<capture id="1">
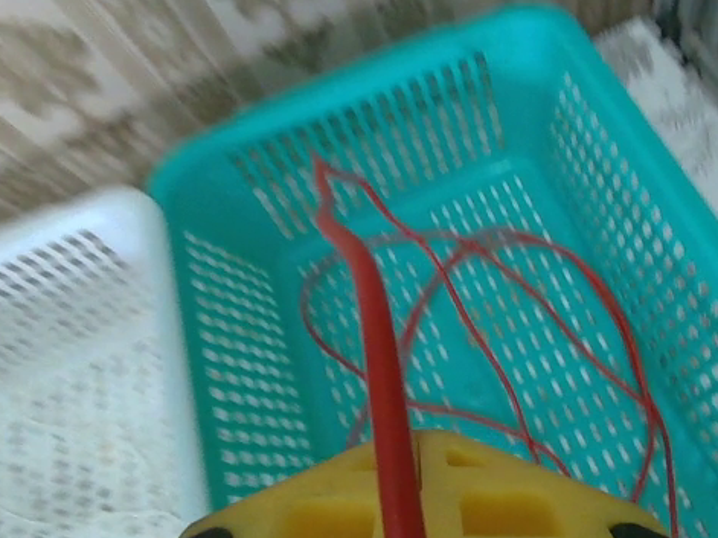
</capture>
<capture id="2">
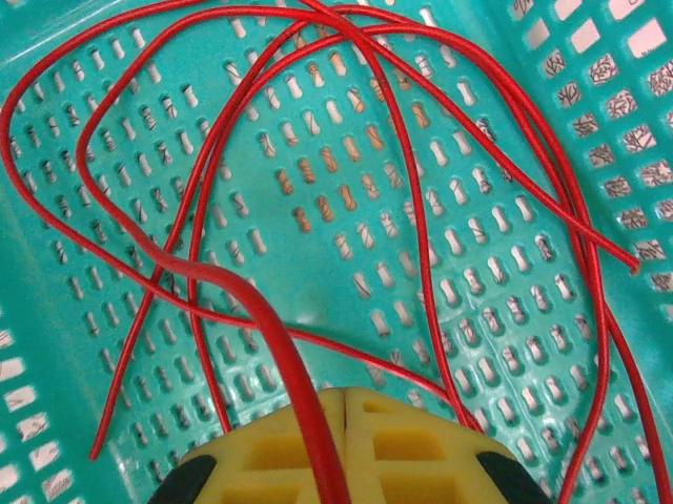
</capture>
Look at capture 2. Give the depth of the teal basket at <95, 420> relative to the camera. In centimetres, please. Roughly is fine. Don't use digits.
Fifteen centimetres
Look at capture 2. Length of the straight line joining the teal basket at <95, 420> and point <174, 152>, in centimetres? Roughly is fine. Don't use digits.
Ten centimetres
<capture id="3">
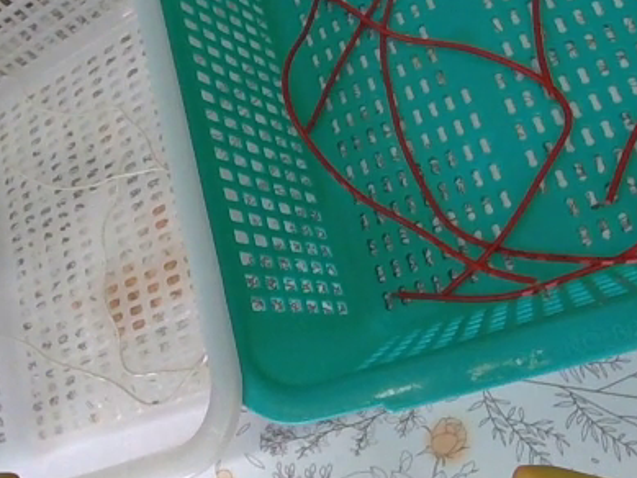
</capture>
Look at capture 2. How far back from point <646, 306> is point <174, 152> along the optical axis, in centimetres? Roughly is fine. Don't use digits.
Two centimetres
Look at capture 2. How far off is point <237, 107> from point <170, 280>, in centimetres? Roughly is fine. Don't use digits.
Seven centimetres
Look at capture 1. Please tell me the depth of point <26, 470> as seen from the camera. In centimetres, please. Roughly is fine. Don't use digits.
Forty-two centimetres
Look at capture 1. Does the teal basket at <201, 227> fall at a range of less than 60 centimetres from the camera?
Yes
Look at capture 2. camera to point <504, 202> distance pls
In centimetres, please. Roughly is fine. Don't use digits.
Fourteen centimetres
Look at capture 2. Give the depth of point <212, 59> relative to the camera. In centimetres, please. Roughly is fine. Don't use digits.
Fifteen centimetres
